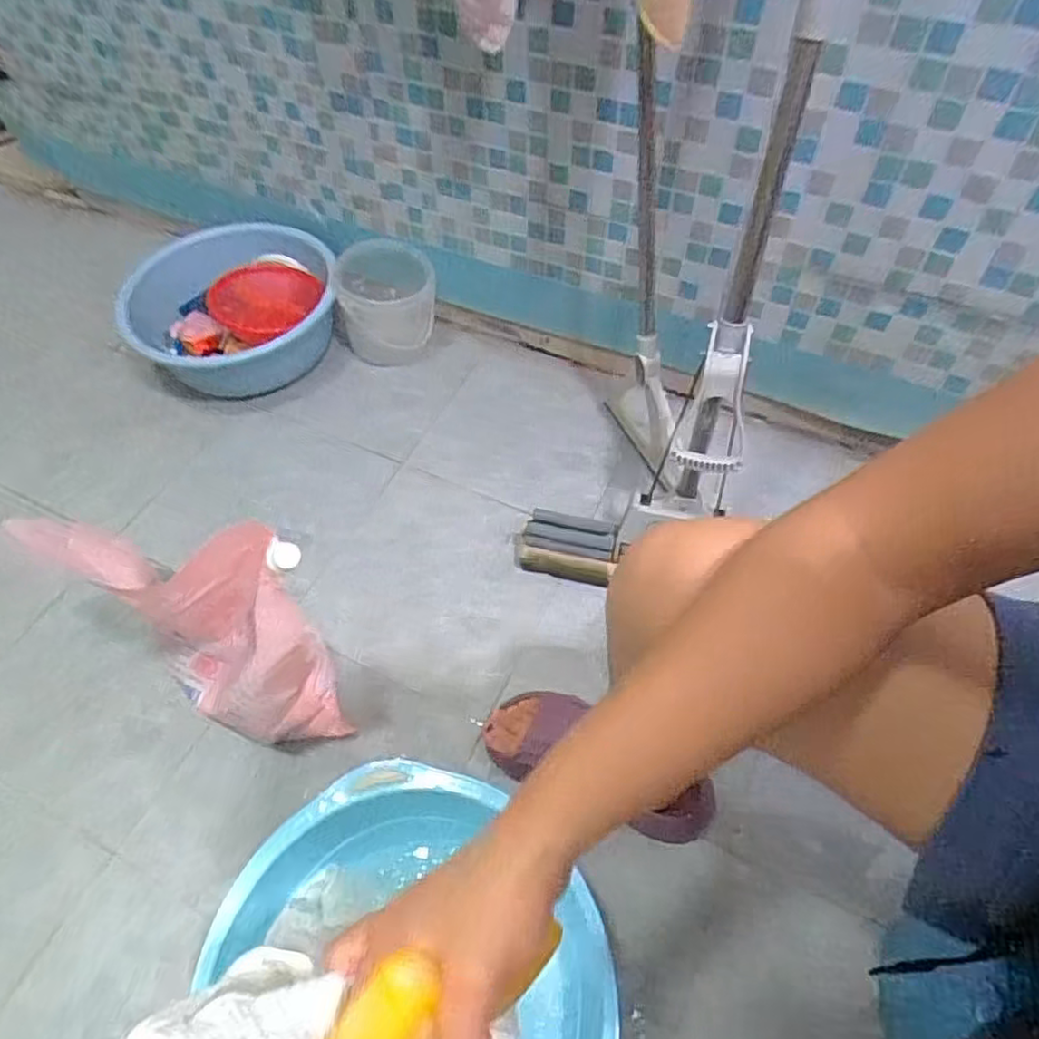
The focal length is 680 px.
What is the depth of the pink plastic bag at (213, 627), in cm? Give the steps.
Endpoints: (5, 523), (352, 733)
Actual size ≈ 43.2 cm
Size in the image = √((352 - 5)² + (733 - 523)²) = 406 px
Depth = focal length × actual size / size in the image = 680 × 43.2 / 406 = 72.4 cm
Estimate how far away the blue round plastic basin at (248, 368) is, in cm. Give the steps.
Endpoints: (114, 308), (334, 308)
Actual size ≈ 38.8 cm
Size in the image = 334 - 114 = 220 px
Depth = focal length × actual size / size in the image = 680 × 38.8 / 220 = 119.9 cm
